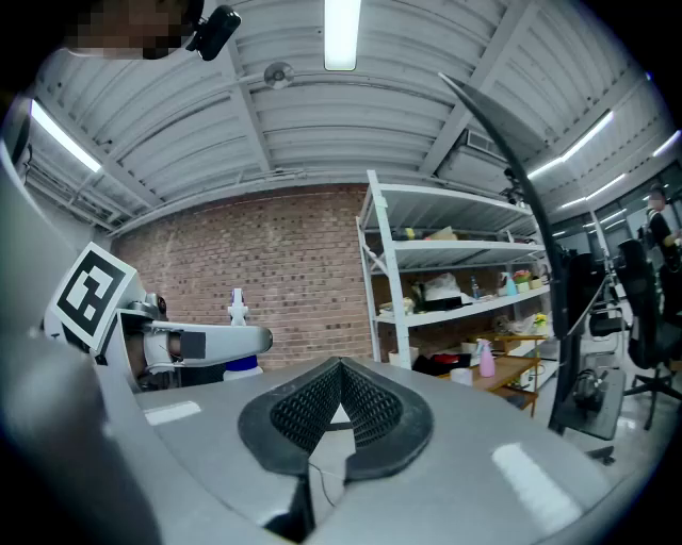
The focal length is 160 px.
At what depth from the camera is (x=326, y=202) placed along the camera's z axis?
65.14 inches

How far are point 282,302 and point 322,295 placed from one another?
0.360 meters

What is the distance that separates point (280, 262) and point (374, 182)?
105.6 centimetres

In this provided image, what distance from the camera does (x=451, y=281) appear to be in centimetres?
103.1

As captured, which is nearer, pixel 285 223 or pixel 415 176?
pixel 285 223

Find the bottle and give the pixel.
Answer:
[240, 312]

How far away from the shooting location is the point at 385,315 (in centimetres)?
109.9

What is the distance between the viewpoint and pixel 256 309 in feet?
4.435

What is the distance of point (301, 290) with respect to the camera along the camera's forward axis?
1419 mm

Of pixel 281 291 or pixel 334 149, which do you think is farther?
pixel 334 149

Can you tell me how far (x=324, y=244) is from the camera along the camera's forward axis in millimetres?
1533

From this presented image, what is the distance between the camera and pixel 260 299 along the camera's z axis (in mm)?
1376

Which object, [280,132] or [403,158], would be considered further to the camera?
[403,158]

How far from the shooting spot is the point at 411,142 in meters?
1.500

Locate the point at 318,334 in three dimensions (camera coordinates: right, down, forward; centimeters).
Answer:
(-19.5, 52.7, 133.5)

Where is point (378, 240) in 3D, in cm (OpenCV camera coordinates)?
(37.0, -32.8, 153.0)

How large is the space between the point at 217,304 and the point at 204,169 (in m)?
1.706

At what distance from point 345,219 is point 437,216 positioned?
883 mm
